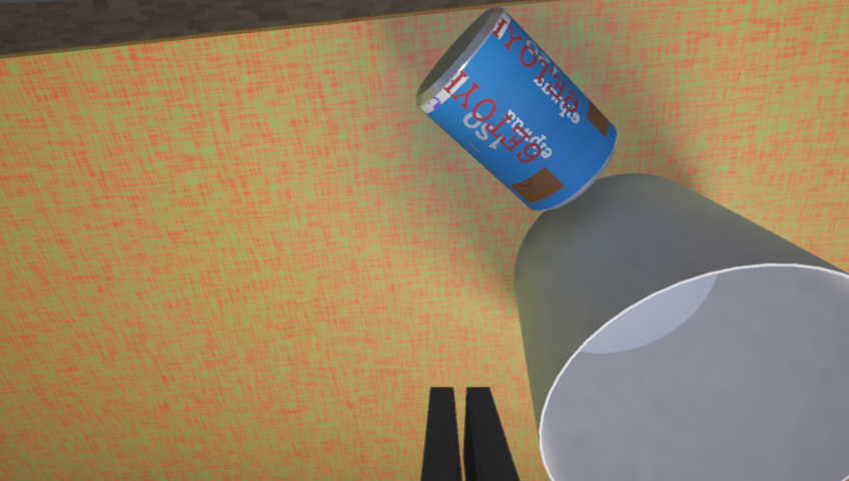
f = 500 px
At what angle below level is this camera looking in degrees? approximately 63°
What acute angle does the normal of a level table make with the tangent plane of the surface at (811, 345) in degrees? approximately 5°
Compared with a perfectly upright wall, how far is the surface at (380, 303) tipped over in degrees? approximately 90°
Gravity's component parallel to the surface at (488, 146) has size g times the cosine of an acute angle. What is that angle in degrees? approximately 52°
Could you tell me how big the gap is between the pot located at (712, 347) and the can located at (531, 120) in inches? approximately 0.8 inches
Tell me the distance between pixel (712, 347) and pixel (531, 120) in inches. approximately 10.0 inches
